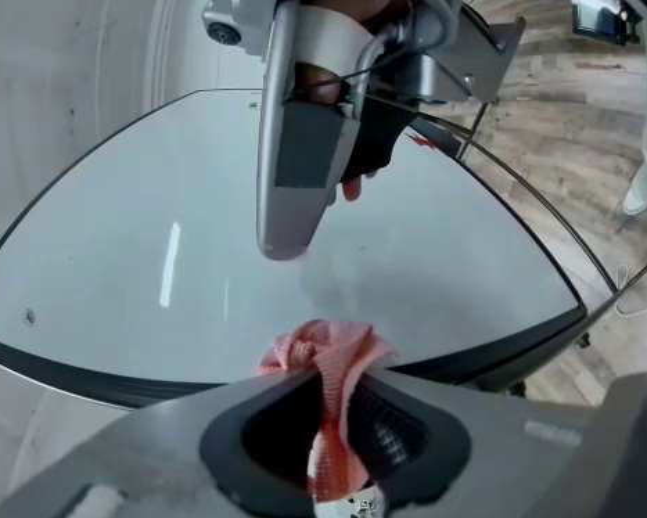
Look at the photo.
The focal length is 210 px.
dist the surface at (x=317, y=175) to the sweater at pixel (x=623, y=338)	Not found
